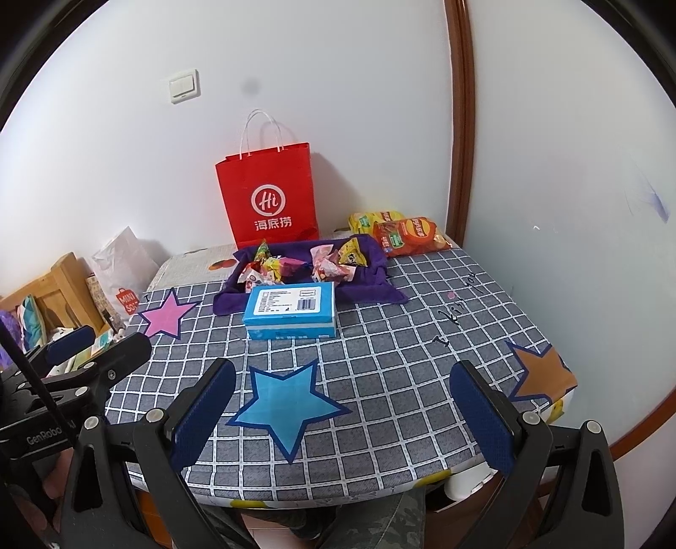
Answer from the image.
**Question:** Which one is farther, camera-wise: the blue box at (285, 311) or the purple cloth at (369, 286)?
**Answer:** The purple cloth.

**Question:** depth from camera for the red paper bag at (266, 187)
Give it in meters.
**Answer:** 0.570 m.

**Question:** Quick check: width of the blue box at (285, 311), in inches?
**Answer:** 3.8 in.

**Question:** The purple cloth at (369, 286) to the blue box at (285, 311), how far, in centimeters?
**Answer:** 16.8 cm.

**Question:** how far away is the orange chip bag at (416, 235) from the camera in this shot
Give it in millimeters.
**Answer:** 635 mm.

